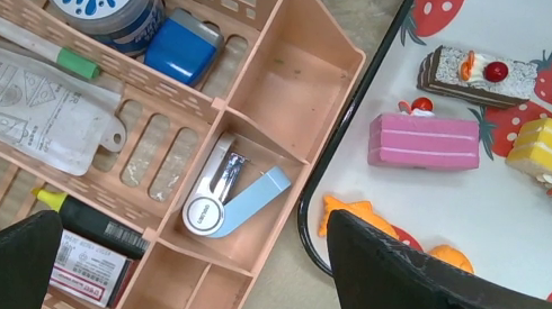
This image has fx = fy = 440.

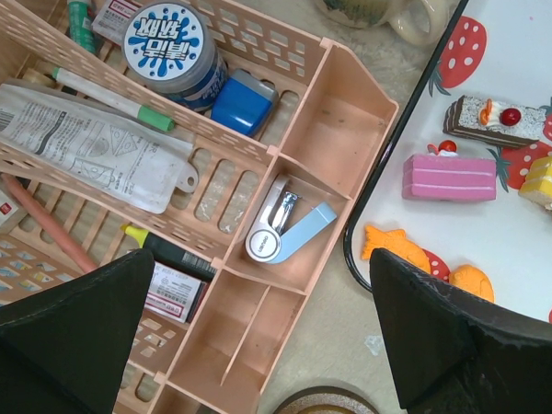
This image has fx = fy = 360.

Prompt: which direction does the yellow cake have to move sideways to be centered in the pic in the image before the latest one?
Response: Left

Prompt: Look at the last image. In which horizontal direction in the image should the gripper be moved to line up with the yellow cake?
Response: Right

